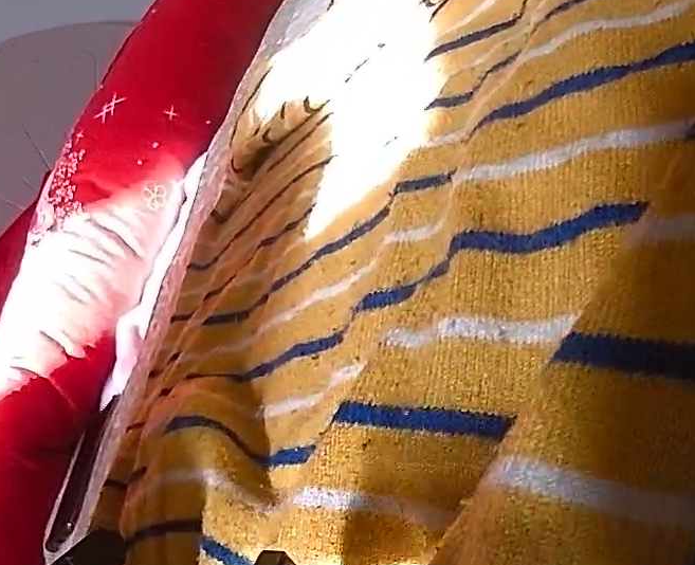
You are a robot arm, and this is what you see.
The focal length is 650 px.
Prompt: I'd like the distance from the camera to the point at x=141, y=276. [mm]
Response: 694

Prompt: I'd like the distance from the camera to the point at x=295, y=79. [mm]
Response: 451

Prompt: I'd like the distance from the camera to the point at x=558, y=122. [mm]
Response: 144

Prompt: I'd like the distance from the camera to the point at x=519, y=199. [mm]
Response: 142

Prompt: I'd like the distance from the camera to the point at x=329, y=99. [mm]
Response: 370

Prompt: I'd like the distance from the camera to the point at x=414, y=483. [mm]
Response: 127

